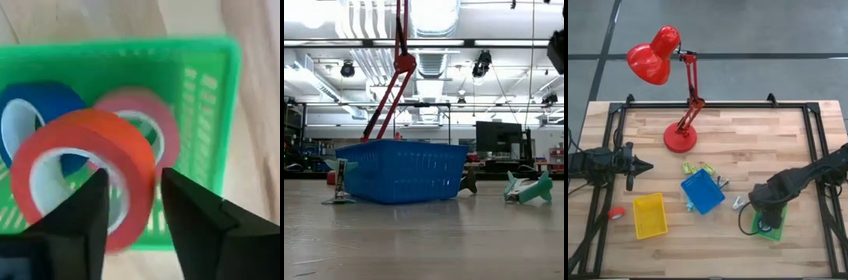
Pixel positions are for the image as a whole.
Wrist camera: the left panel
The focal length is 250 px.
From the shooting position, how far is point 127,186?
97 mm

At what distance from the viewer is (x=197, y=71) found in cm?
16.0

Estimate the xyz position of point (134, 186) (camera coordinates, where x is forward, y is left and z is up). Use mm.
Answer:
(97, 2, -18)

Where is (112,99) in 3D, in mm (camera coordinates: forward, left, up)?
(153, 17, 25)

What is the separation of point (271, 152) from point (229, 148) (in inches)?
1.26

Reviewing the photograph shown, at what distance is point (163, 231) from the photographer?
15.4 centimetres

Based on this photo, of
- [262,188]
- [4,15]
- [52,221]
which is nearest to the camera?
[52,221]

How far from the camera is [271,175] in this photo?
0.203 meters

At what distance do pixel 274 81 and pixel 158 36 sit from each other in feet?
0.262

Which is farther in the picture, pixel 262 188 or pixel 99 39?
pixel 262 188

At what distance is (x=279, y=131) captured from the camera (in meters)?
0.185

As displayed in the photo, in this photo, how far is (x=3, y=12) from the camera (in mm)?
145

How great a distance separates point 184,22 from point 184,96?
0.144ft

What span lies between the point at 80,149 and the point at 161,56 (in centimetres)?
8.8

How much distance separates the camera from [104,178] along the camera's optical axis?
0.093 metres

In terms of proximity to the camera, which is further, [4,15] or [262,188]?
[262,188]

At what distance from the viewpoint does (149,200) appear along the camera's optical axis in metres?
0.099
